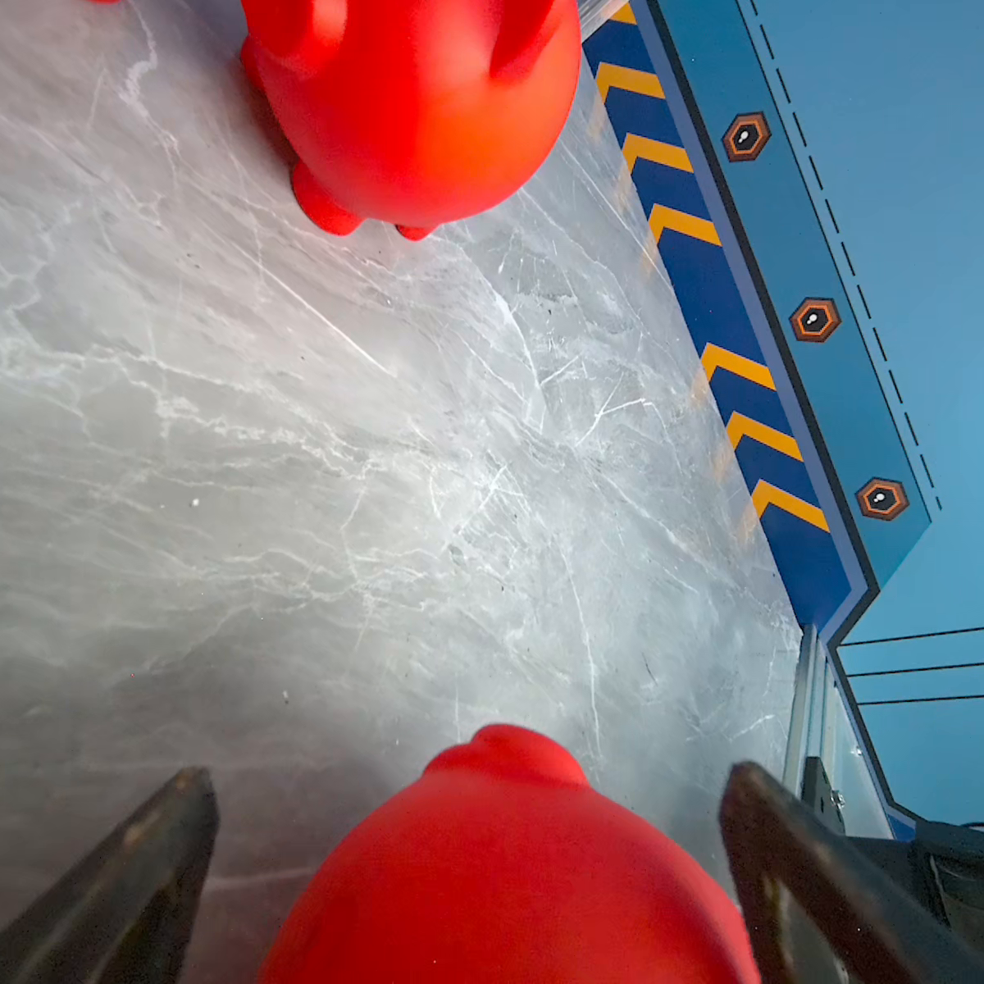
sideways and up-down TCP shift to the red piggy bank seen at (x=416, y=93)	left: 1.5 cm; up: 10.9 cm
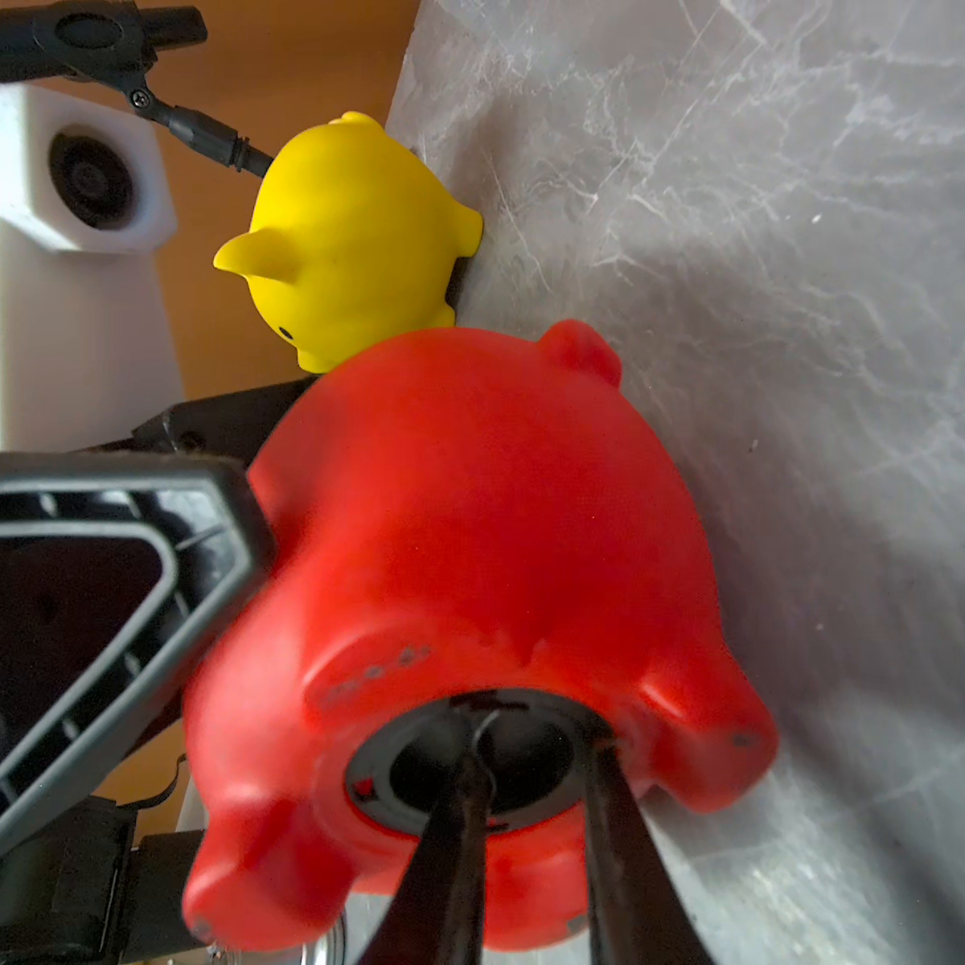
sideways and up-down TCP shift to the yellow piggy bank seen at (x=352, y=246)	left: 8.6 cm; up: 6.3 cm
